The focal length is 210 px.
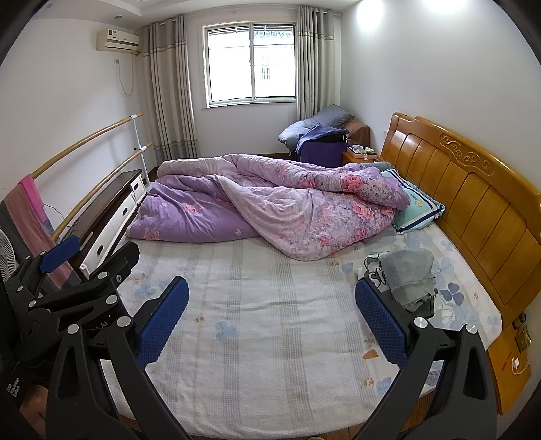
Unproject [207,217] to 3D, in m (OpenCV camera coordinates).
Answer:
(-0.341, -0.015, 1.102)

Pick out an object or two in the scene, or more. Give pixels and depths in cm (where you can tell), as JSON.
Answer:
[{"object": "bed", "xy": [256, 338], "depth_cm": 66.8}, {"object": "headboard", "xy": [473, 189]}]

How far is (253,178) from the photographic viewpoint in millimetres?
1473

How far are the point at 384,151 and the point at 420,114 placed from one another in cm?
54.6

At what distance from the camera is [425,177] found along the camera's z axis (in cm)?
119.8

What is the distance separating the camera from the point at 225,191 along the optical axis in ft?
3.881

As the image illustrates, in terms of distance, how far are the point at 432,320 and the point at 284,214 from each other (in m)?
0.890

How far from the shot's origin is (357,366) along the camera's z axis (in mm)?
535

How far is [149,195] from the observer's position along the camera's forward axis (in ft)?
4.148

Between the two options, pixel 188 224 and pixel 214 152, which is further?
pixel 214 152

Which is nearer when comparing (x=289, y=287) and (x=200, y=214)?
(x=289, y=287)

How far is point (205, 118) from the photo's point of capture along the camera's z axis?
296.7cm

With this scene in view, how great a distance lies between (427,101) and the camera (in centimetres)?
110.0

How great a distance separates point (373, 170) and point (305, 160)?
4.360ft

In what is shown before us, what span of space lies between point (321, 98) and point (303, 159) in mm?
1371

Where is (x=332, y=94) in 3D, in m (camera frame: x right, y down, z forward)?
(1.013, -2.034, 2.810)

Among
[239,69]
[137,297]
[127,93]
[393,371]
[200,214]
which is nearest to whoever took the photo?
[393,371]

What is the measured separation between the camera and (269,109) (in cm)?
297.9
